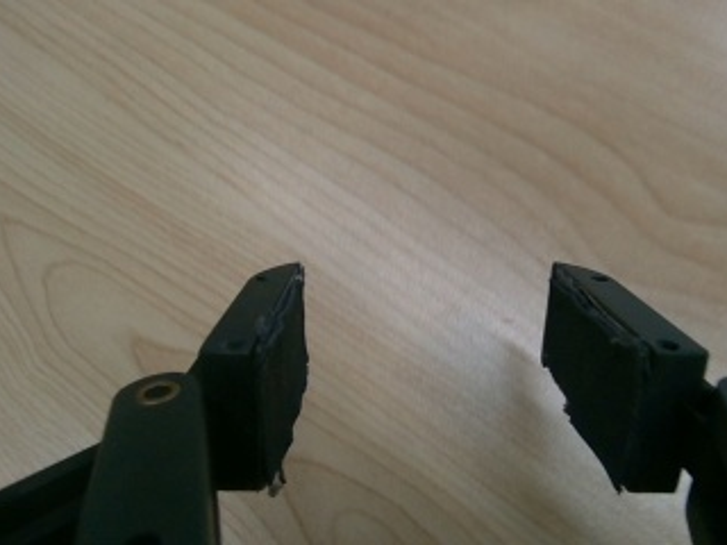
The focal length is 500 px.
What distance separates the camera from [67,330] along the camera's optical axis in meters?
0.153

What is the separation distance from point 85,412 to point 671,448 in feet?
0.474

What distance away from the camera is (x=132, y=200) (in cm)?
16.7

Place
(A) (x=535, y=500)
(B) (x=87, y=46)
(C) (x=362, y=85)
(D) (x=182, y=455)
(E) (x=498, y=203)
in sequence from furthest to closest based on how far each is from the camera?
1. (B) (x=87, y=46)
2. (C) (x=362, y=85)
3. (E) (x=498, y=203)
4. (A) (x=535, y=500)
5. (D) (x=182, y=455)

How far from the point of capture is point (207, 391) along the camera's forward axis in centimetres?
7.1

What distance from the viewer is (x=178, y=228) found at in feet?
0.526

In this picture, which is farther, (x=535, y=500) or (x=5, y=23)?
(x=5, y=23)

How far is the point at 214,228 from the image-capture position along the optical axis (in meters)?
0.158

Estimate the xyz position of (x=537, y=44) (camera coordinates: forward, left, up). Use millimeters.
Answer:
(166, -60, 78)

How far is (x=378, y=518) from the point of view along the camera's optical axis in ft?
0.397

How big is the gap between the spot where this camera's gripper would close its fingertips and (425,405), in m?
0.033

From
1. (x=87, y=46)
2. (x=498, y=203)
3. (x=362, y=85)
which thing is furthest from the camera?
(x=87, y=46)

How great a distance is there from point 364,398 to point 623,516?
6.8 centimetres

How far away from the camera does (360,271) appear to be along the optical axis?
145mm

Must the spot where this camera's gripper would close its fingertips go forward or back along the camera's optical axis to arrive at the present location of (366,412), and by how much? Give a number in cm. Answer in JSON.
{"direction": "forward", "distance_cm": 1.9}

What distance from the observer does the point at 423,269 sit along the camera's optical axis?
0.468 feet

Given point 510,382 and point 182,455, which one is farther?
point 510,382

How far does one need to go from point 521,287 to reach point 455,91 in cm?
7.1

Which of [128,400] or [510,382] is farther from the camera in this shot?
[510,382]

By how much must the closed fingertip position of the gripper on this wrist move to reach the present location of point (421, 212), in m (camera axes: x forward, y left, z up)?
(0.037, -0.004, 0.025)

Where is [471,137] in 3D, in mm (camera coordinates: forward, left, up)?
(156, -35, 43)

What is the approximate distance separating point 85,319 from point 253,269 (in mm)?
54

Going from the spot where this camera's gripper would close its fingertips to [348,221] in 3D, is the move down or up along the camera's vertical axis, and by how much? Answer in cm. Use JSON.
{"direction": "up", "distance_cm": 2.2}

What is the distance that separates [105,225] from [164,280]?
0.031 m

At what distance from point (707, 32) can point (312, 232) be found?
0.146m

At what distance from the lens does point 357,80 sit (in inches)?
6.75

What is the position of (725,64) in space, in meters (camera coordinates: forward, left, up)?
(0.152, -0.116, 0.067)
